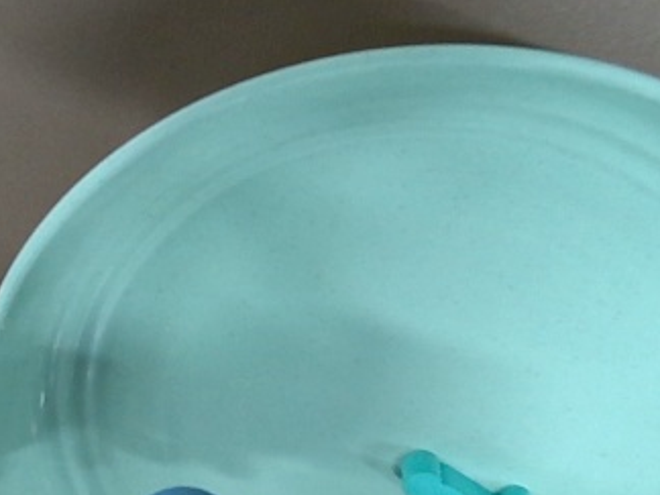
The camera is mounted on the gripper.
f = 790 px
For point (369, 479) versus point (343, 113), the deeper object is point (369, 479).
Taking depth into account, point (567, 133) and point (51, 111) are 4 inches apart.
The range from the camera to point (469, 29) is 6 inches.
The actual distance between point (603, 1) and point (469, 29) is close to 1 inch.
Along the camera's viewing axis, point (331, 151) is 6 inches out.
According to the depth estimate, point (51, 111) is 6 inches from the camera.
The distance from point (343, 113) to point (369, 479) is 4 inches.
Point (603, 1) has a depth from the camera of 6 inches.
